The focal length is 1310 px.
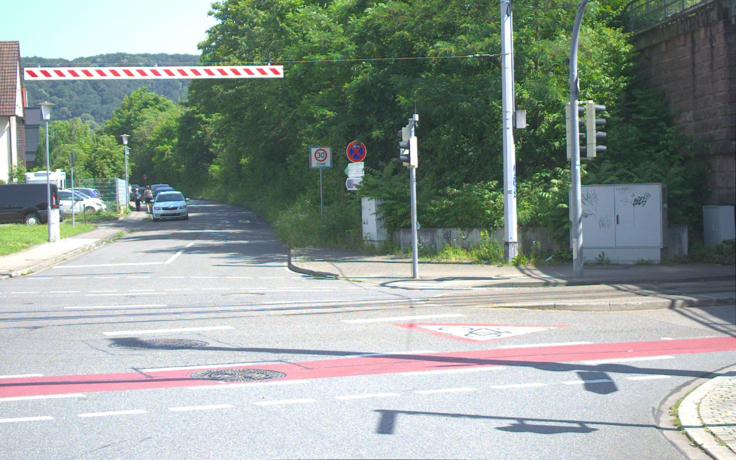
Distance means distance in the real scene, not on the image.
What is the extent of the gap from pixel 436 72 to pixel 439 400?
78.5ft

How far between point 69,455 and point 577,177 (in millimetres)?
23068

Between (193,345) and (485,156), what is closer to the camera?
(193,345)

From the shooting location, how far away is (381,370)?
12322mm

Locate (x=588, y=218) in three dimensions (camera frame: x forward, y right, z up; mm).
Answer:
(25986, 4409, 130)

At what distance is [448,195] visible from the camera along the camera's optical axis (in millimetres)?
33784

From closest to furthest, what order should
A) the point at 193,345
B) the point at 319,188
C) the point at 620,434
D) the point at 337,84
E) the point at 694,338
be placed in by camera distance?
the point at 620,434 < the point at 193,345 < the point at 694,338 < the point at 337,84 < the point at 319,188

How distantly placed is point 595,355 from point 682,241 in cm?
1605

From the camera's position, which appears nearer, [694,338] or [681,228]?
[694,338]

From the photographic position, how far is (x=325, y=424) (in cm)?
943

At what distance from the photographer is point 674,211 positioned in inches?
1120

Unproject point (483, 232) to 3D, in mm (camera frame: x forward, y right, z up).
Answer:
(31116, 2799, -166)

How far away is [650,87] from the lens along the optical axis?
34.4 meters

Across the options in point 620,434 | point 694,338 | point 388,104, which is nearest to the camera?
point 620,434

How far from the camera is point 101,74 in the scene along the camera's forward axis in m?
27.4

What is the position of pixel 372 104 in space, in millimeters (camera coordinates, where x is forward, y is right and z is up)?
(35530, 178, 3260)

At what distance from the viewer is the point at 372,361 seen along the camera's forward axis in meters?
12.8

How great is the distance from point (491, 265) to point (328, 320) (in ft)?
44.4

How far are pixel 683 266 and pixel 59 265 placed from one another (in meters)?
15.1

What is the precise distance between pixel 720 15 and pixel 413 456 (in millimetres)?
23569

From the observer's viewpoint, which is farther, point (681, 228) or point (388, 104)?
point (388, 104)

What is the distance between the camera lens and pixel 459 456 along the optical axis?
8.24 meters

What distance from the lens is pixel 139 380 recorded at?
38.1 feet
